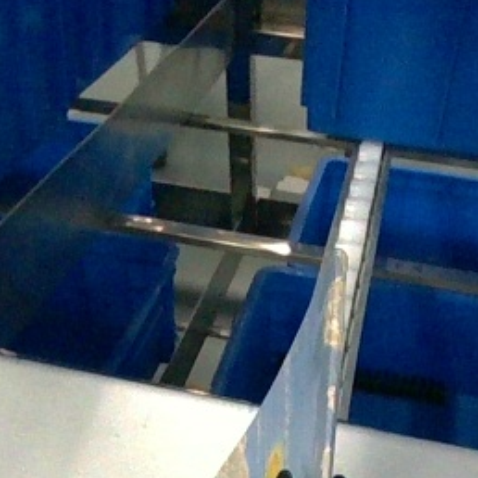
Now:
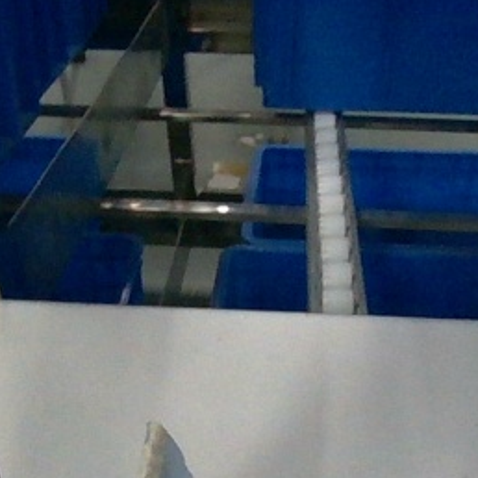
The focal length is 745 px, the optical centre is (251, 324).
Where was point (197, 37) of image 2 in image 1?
[266, 40]
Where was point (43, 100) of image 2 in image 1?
[85, 96]
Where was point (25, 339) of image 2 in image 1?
out of view
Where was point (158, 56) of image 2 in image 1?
[216, 58]
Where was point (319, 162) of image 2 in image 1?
[351, 201]
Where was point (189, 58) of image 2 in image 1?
[256, 61]
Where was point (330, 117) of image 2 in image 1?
[376, 150]
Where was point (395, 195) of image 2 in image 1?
[465, 226]
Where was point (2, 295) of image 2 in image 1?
out of view
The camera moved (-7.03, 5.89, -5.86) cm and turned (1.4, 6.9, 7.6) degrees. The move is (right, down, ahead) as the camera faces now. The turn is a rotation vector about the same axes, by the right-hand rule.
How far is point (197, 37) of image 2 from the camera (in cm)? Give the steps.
Same point in image 1: (266, 40)
Lens distortion: small
Corrected for the turn = (266, 40) rotated by (-1.4, -6.9, -7.6) degrees = (140, 65)
Shift in x = 140 - 197 = -57 px
Pixels from centre = 140 - 251 = -111 px
Depth = (focal length * move right - pixels from centre * move ahead) / shift = (745 * (-7.03) - (-111) * (-5.86)) / (-57) = (-5237.35 - 650.46) / (-57) = -5887.81 / (-57) = 103.3 cm
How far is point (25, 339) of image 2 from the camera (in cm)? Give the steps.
Same point in image 1: out of view, so can't triangulate
Estimated depth ~ 41.5 cm
